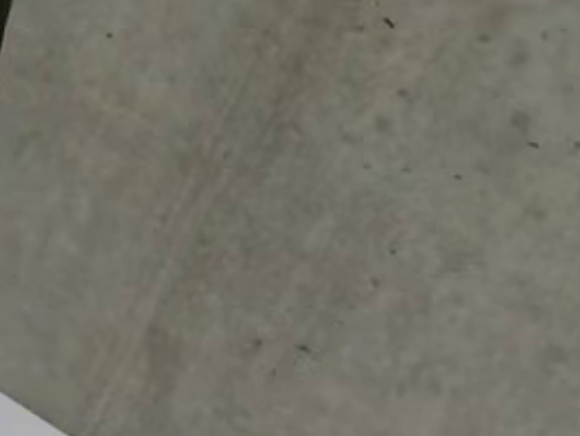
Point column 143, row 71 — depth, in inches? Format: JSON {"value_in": 29.1}
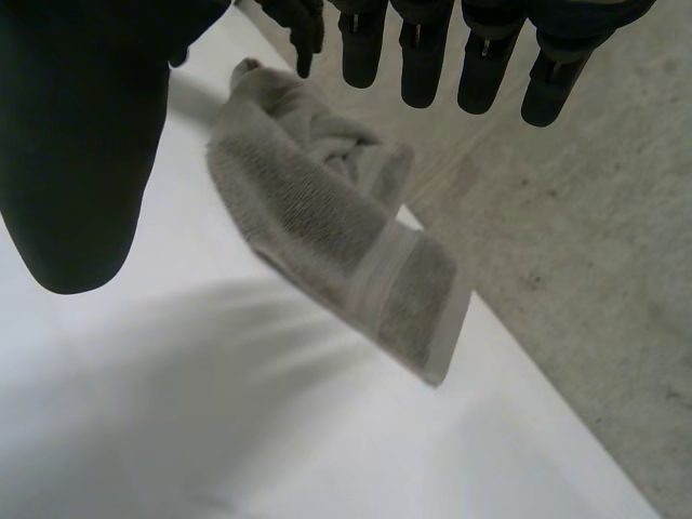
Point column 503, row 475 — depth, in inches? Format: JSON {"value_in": 13.2}
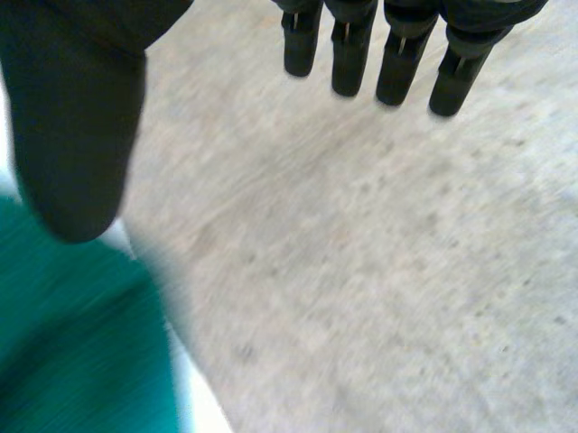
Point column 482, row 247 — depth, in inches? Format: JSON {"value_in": 19.3}
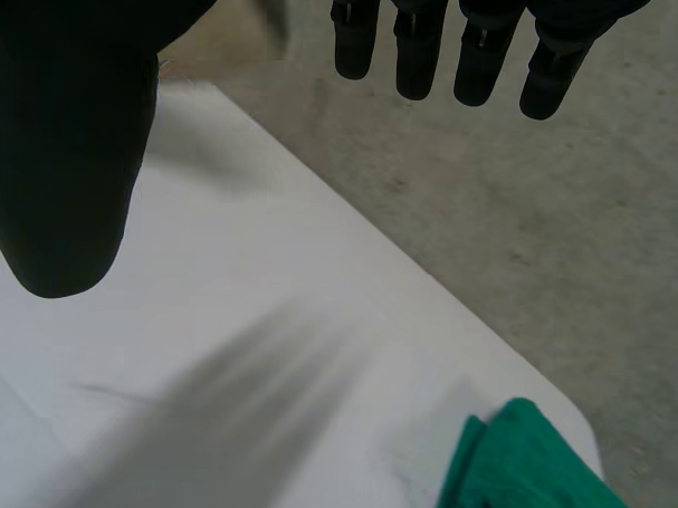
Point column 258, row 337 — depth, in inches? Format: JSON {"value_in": 13.8}
